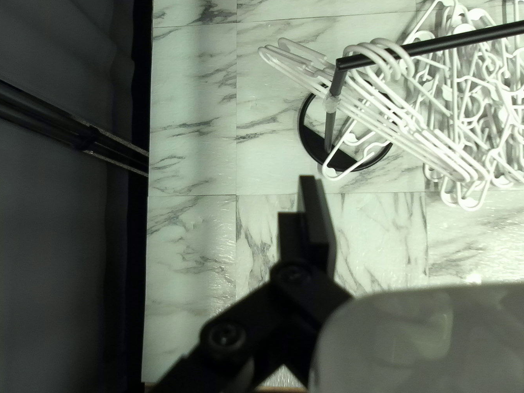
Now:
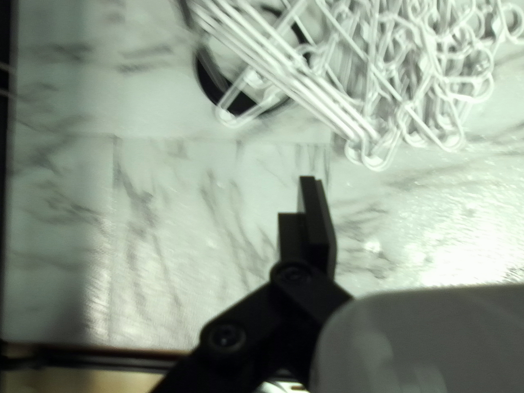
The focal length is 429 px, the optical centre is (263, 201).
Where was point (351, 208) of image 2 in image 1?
[450, 247]
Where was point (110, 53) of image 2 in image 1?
[226, 126]
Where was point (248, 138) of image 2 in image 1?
[349, 190]
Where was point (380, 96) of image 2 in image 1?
[465, 145]
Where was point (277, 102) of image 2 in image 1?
[371, 156]
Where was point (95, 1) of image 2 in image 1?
[214, 87]
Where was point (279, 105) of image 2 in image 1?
[374, 159]
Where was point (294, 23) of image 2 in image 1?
[382, 89]
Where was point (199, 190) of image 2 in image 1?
hidden
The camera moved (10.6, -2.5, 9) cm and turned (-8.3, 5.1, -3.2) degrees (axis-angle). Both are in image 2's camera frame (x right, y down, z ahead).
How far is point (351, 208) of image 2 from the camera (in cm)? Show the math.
In image 1: (450, 247)
Lens distortion: small
With the camera's turn undone = (450, 247) rotated by (8.3, -5.1, 3.2) degrees = (404, 193)
Shift in x = 404 − 351 = 53 px
Pixels from centre = 404 − 263 = 141 px
Depth = (focal length × move right − pixels from centre × move ahead) ÷ shift = (429 × 10.6 − 141 × 9) ÷ 53 = (4547.4 − 1269) ÷ 53 = 3278.4 ÷ 53 = 61.9 cm
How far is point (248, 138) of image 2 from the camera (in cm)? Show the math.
In image 1: (349, 190)
Lens distortion: small
With the camera's turn undone = (349, 190) rotated by (8.3, -5.1, 3.2) degrees = (313, 132)
Shift in x = 313 − 248 = 65 px
Pixels from centre = 313 − 263 = 50 px
Depth = (focal length × move right − pixels from centre × move ahead) ÷ shift = (429 × 10.6 − 50 × 9) ÷ 65 = (4547.4 − 450) ÷ 65 = 4097.4 ÷ 65 = 63.0 cm
